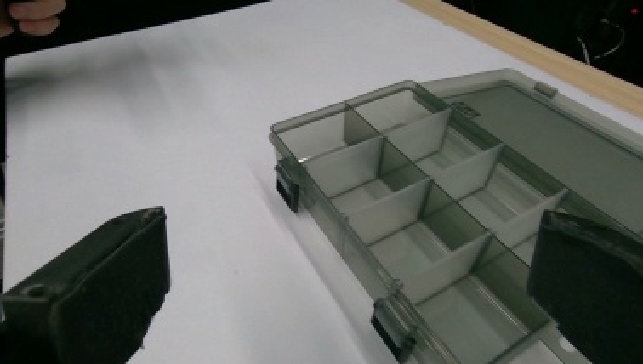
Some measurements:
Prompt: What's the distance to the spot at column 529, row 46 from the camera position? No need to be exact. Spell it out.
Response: Forty-eight centimetres

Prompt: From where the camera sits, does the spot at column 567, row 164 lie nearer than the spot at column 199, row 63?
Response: Yes

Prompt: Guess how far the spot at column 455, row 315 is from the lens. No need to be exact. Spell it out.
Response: Twenty-one centimetres

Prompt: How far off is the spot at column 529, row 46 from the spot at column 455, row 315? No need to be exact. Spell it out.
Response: Forty-two centimetres

